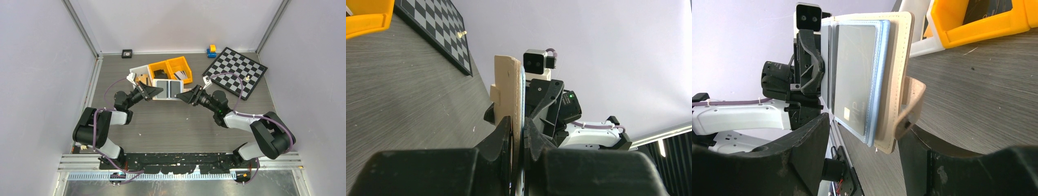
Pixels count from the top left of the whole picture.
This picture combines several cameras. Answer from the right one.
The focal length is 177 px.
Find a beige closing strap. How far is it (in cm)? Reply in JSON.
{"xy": [912, 98], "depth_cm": 10.4}
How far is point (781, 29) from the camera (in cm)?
62.6
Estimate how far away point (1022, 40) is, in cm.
23.0
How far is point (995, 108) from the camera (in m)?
0.232
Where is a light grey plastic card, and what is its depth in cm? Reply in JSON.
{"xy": [853, 69], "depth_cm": 13.8}
